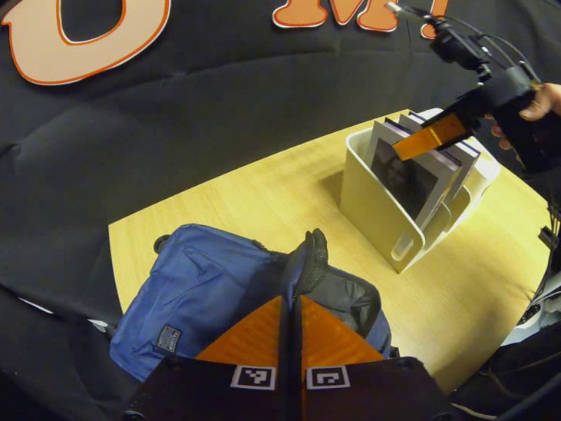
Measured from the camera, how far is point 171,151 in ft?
1.548

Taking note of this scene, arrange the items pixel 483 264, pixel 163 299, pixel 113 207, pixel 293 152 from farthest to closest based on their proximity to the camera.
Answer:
pixel 293 152
pixel 113 207
pixel 483 264
pixel 163 299

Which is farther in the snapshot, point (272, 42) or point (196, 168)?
point (196, 168)

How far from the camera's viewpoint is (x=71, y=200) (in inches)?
15.42

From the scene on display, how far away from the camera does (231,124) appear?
1.626ft

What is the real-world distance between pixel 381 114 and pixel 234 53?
0.612 meters

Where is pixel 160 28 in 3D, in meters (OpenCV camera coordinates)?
(-0.182, -0.303, 0.235)

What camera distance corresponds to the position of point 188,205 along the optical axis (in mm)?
572

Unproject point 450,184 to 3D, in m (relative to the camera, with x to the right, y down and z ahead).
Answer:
(0.255, -0.040, 0.302)

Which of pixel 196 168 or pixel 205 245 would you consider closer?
pixel 205 245

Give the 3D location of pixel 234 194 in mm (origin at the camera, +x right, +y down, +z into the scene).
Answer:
(-111, -42, 584)

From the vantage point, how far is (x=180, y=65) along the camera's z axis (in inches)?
12.48

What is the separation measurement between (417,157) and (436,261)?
27.2cm

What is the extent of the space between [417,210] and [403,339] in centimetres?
26.7

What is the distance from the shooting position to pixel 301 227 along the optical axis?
0.521 m

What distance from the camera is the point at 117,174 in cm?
43.8

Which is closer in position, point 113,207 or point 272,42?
point 272,42

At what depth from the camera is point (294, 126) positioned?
0.602m

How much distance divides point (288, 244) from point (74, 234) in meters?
0.518

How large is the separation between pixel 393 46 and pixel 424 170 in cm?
47.5

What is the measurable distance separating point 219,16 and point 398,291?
63.0 centimetres

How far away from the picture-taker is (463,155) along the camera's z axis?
0.976ft

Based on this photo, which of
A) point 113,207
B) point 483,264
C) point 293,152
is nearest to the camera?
point 483,264
